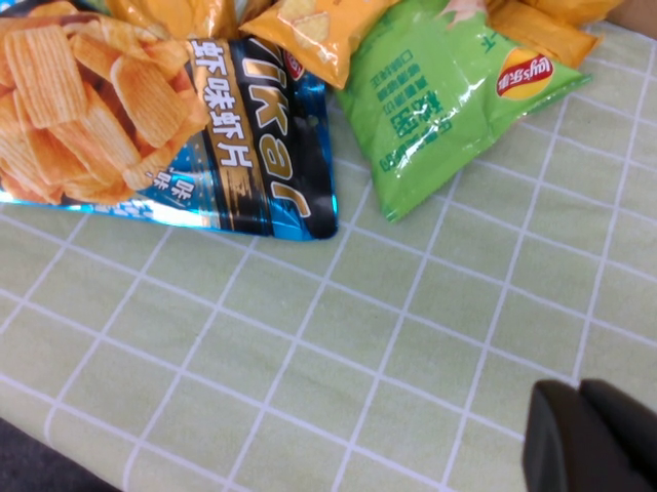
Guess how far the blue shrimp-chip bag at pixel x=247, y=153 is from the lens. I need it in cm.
Roughly 35.8 cm.
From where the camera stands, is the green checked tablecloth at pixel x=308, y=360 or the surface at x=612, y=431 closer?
The surface at x=612, y=431, by the look of it.
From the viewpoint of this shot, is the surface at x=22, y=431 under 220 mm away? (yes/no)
no
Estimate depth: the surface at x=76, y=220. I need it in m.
Somewhere near 0.369 m.
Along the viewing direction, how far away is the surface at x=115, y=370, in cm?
About 32.9 cm from the camera.
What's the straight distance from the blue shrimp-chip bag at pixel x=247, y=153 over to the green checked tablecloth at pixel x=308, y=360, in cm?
Estimated: 12.3 cm.
